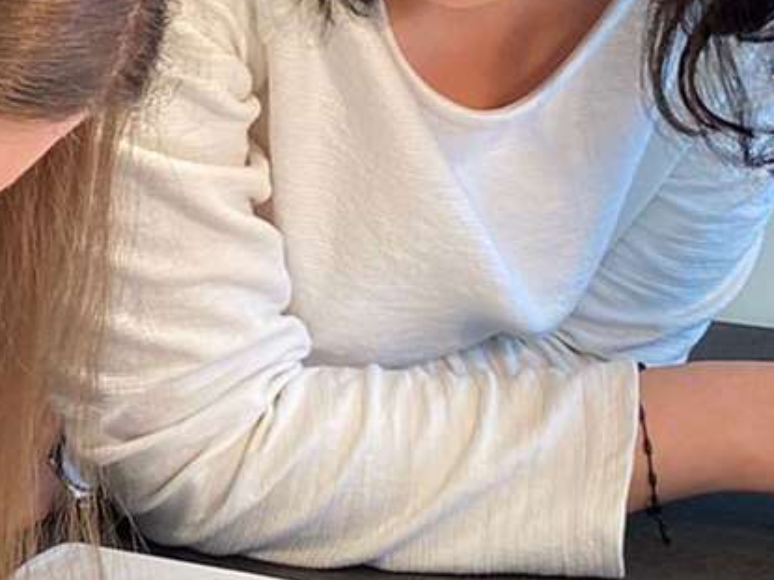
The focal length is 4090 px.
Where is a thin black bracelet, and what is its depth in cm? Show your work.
Pixel: (651, 465)
Endpoints: (638, 362), (666, 551)
Apparent size = sqrt((666 - 638)**2 + (551 - 362)**2) = 191 px
Actual size ~ 7.3 cm
Depth = focal length * actual size / apparent size = 4090 * 7.3 / 191 = 156.3 cm
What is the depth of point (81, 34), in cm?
121.2
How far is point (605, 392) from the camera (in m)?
1.559
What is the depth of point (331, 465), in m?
1.508
